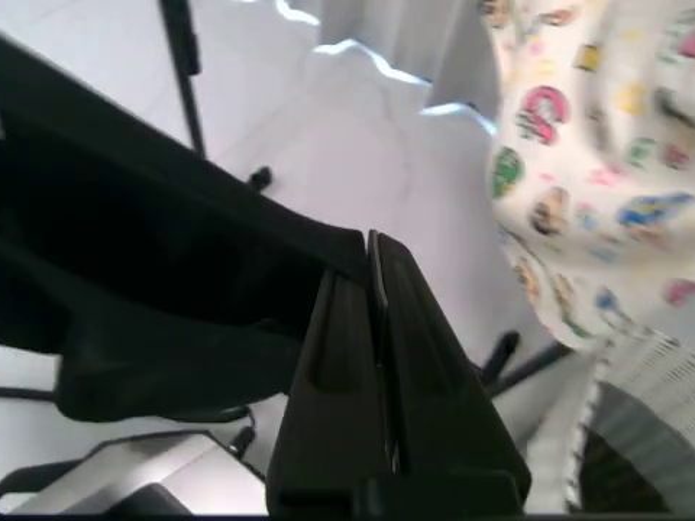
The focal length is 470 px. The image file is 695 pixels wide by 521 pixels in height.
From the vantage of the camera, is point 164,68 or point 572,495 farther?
point 164,68

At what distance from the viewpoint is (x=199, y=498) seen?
63.3 cm

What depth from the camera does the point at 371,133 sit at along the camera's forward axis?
1308mm

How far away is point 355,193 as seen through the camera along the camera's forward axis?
1.214 metres

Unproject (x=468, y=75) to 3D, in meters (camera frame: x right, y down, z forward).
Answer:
(0.336, -0.517, 1.338)

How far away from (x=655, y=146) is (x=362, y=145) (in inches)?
38.41

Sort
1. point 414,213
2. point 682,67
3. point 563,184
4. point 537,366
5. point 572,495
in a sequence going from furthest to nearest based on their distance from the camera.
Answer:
point 414,213 → point 537,366 → point 572,495 → point 563,184 → point 682,67

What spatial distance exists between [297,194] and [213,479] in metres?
0.723

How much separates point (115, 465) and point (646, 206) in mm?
693

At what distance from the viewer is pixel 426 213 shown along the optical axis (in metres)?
1.210

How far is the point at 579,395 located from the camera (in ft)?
1.989

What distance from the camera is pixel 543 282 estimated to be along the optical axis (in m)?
0.477

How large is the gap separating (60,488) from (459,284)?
0.866 m

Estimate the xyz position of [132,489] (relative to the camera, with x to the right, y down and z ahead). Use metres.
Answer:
(-0.295, 0.314, 0.630)

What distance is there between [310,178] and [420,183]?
0.945ft

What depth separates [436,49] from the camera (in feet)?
4.321

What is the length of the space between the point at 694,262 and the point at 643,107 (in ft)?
0.400

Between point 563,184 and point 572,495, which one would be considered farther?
point 572,495

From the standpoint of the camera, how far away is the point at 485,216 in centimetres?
122.3

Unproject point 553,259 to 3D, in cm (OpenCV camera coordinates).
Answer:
(19.3, -0.1, 45.3)

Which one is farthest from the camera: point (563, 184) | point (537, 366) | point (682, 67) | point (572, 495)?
point (537, 366)

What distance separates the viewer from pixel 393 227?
117.6 centimetres

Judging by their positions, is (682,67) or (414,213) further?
(414,213)
